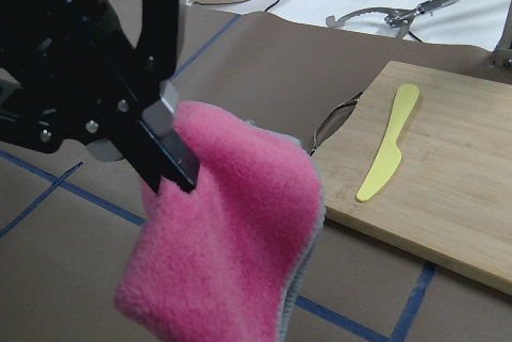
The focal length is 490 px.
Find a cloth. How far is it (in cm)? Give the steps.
Pixel: (212, 280)
Edge pixels: (126, 271), (299, 278)
Size in pixels = sqrt((299 - 126)^2 + (278 - 271)^2) = 173 px
Physical size ≈ 8.1 cm
Depth = focal length * physical size / size in pixels = 490 * 8.1 / 173 = 22.9 cm
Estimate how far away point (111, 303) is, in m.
0.455
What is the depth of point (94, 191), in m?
0.563
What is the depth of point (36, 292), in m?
0.482
